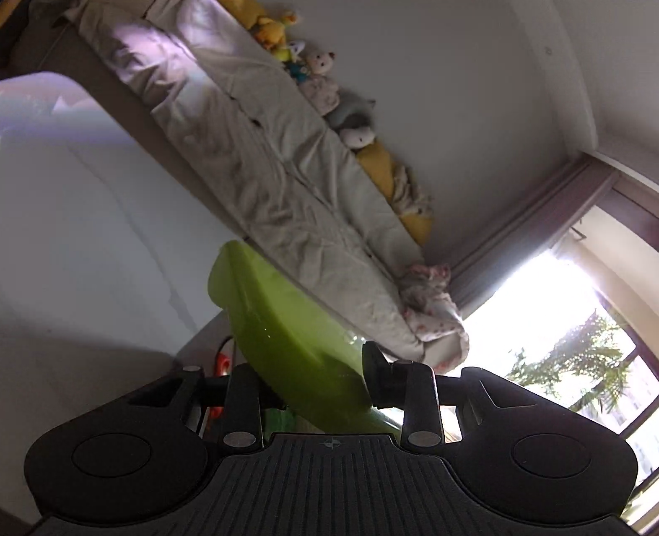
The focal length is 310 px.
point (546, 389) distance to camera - 2.16m
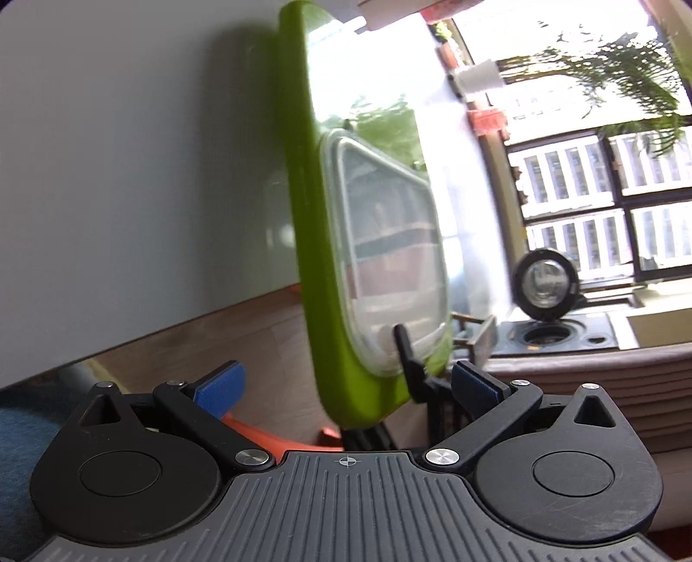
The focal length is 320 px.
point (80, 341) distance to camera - 0.10m
